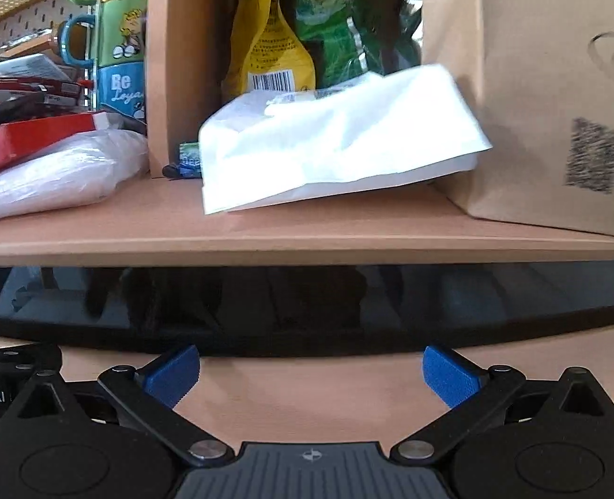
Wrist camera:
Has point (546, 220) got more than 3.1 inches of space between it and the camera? yes
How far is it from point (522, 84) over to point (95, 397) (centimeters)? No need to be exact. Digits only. 20
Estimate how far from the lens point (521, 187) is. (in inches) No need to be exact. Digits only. 6
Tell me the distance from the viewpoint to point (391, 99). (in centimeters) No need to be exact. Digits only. 13
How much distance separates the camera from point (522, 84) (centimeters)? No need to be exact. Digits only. 13
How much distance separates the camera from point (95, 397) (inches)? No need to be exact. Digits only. 3
